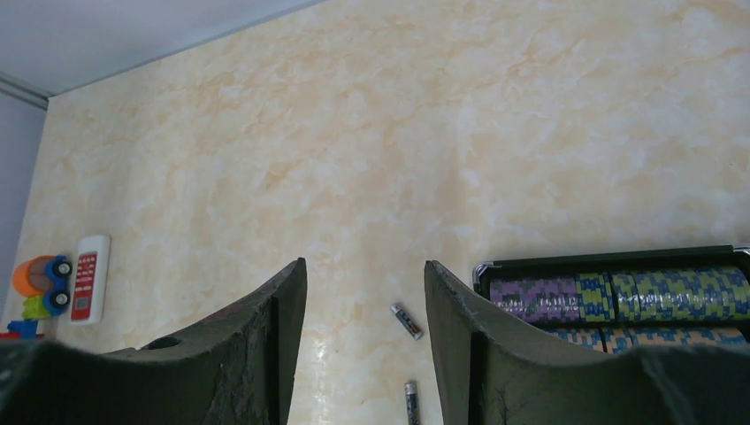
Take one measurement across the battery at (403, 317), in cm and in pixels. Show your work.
Actual size ≈ 4.2 cm
Endpoints: (393, 305), (420, 337)
Size in the image = √((420 − 393)² + (337 − 305)²) = 42 px
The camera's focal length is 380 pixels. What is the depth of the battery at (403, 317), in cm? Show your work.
Distance = focal length × actual size / size in the image = 380 × 4.2 / 42 = 38.0 cm
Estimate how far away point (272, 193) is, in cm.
49.5
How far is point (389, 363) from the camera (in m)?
0.390
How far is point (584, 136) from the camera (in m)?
0.369
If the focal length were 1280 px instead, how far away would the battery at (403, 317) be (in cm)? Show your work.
Distance = focal length × actual size / size in the image = 1280 × 4.2 / 42 = 128.0 cm
